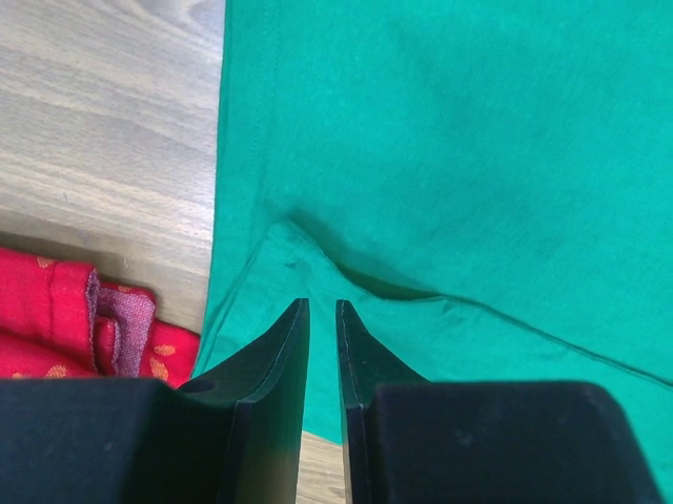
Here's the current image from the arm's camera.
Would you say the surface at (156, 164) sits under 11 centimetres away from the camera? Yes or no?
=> No.
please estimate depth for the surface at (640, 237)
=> Around 20.0 centimetres.
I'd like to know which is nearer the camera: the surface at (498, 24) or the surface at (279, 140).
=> The surface at (498, 24).
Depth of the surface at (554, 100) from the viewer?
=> Around 18.1 centimetres.
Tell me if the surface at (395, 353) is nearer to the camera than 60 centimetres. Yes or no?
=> Yes.
